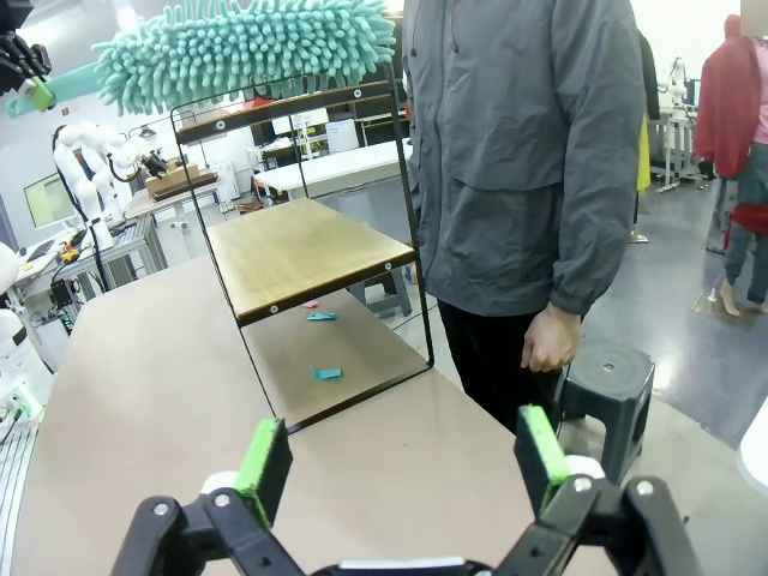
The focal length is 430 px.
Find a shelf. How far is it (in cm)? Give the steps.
Location: (306, 246)
Edges: (221, 279), (366, 225)
Span in pixels = sqrt((366 - 221)**2 + (279 - 225)**2) = 155 px
Physical span ~ 20.0 cm
Distance = focal length * physical span / span in pixels = 430 * 20.0 / 155 = 55.5 cm
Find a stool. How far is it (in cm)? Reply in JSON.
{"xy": [606, 384], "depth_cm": 103.1}
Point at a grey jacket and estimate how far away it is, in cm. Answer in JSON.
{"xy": [528, 180], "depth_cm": 53.8}
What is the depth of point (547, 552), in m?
0.072
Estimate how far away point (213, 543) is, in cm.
9.2
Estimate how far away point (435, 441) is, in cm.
43.1
